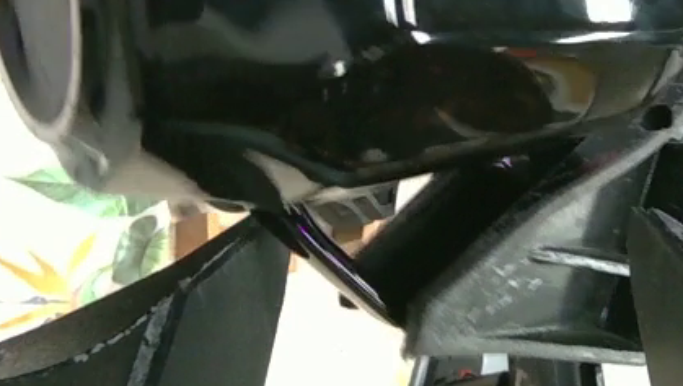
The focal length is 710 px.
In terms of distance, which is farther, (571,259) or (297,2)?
(571,259)

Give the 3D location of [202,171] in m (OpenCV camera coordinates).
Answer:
(-0.017, -0.003, 0.091)

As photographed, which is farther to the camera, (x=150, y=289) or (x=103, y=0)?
(x=150, y=289)

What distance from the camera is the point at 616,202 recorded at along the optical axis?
0.567 feet

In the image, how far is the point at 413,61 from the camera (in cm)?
8.9

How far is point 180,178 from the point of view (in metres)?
0.09

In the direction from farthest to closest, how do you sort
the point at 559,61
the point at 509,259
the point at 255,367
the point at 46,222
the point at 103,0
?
1. the point at 46,222
2. the point at 509,259
3. the point at 255,367
4. the point at 559,61
5. the point at 103,0

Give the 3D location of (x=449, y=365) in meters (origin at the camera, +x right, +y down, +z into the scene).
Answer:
(0.095, 0.150, 0.621)

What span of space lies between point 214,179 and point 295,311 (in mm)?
403

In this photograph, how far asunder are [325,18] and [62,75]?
0.103 ft

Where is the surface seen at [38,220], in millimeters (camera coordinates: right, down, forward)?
(-135, 12, 347)

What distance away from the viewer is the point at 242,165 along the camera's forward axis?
9.1cm

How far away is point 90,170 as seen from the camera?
9.4cm

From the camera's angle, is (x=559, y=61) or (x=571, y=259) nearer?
(x=559, y=61)

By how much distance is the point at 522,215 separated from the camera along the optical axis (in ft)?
0.51

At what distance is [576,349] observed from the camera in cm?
17.0

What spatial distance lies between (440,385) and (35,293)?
355mm

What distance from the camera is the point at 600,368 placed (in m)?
0.49

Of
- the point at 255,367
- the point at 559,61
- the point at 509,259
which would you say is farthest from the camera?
the point at 509,259

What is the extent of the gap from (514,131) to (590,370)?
440 millimetres

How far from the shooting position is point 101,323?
3.66 inches
